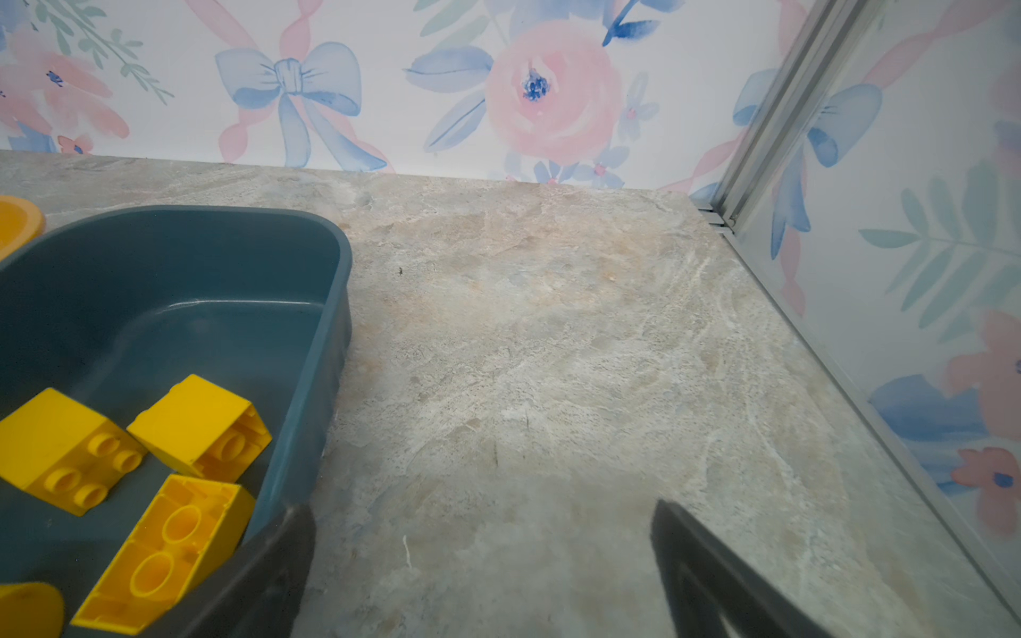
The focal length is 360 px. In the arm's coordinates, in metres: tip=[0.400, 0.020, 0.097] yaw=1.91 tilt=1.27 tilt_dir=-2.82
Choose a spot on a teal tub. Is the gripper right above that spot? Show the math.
Teal tub: pixel (309, 309)
Spot straight below the gripper: (466, 596)
Error right in the image ≈ -0.112 m
Error up in the image ≈ 0.149 m
Image right, in the arm's axes = (cos(yaw), sin(yaw)) = (cos(1.91), sin(1.91)) = (-0.333, 0.943)
Image up, in the arm's axes = (-sin(yaw), cos(yaw)) = (-0.943, -0.333)
Move = error right * image right + error up * image up = -0.112 * (-0.333, 0.943) + 0.149 * (-0.943, -0.333) = (-0.103, -0.155) m
New position = tip + move = (0.400, 0.020) + (-0.103, -0.155) = (0.297, -0.135) m
Length of the move = sqrt((-0.103)^2 + (-0.155)^2) = 0.186 m
Lined up (within 0.02 m)? 0.186 >= 0.02, so no
